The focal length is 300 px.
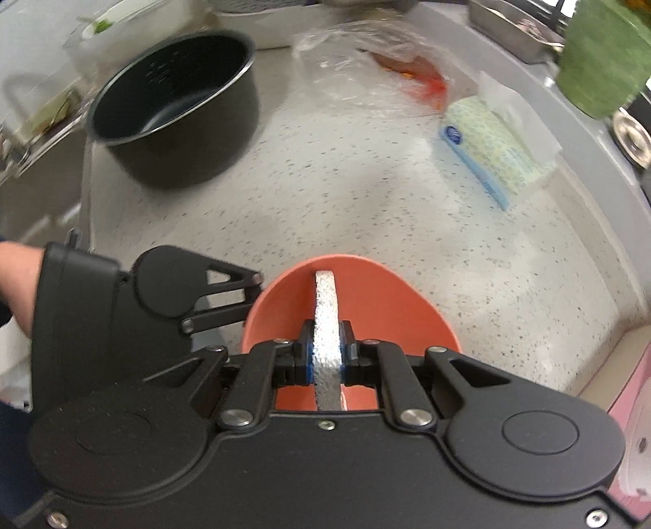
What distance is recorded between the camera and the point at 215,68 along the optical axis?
1.128 ft

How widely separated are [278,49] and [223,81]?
0.16 metres

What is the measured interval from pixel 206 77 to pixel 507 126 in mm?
405

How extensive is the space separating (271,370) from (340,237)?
22.6 cm

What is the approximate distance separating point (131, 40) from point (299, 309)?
0.49 m

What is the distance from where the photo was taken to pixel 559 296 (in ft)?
0.87

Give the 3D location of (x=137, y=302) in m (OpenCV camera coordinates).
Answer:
(-0.103, 0.026, 0.143)

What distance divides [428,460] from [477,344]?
0.25 meters

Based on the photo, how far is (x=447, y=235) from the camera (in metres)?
0.30

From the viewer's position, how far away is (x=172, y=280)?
6.31 inches

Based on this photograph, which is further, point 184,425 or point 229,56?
point 229,56

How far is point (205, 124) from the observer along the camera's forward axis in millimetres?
252

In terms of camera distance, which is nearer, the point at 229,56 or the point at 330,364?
the point at 330,364

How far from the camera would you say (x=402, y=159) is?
1.104 ft

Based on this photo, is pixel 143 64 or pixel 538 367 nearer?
pixel 538 367

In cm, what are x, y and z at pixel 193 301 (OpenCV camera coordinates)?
(-8.0, 2.7, 16.8)

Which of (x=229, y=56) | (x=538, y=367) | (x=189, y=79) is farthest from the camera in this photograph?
(x=189, y=79)

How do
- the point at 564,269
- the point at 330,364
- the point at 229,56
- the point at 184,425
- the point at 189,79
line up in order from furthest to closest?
the point at 189,79, the point at 229,56, the point at 564,269, the point at 330,364, the point at 184,425

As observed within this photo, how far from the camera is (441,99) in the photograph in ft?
1.18

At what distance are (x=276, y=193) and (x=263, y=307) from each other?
0.17m

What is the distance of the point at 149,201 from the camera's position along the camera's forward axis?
32.5 cm

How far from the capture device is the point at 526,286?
27.2cm

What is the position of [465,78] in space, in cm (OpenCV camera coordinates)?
(20.3, -25.6, 35.2)
